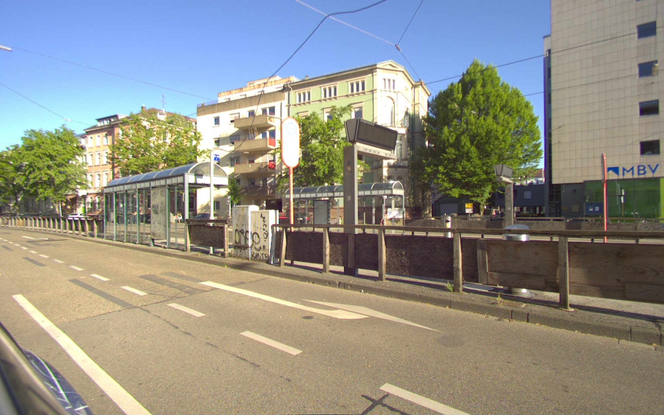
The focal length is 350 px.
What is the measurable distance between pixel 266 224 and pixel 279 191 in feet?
107

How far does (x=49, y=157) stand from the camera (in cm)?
5529

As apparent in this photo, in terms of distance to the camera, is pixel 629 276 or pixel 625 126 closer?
pixel 629 276

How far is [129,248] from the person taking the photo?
1330 cm

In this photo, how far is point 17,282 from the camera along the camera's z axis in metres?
7.27

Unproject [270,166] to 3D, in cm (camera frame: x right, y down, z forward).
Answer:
(-666, -458, 4076)

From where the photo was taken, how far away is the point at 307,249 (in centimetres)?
783

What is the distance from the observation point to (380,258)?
253 inches

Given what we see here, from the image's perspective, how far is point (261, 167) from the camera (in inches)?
1597

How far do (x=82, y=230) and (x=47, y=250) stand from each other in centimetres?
669

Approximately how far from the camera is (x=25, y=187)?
6358cm

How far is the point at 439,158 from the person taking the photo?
30428mm

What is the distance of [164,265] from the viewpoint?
9.36 m

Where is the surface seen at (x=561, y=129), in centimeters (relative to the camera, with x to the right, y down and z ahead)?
(2266, -717, 3336)

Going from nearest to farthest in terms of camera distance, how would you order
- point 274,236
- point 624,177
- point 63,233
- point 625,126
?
point 274,236 → point 63,233 → point 624,177 → point 625,126

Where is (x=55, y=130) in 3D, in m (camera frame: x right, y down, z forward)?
(-43.82, -11.86, 55.63)

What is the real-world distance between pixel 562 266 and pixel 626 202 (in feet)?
115

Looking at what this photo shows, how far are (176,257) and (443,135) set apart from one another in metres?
25.5

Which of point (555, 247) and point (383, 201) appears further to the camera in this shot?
point (383, 201)

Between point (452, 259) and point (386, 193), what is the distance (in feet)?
43.4

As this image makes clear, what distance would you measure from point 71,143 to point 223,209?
32.0m

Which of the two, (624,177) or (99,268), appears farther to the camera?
(624,177)

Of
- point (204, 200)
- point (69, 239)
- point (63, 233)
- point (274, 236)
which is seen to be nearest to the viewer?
point (274, 236)
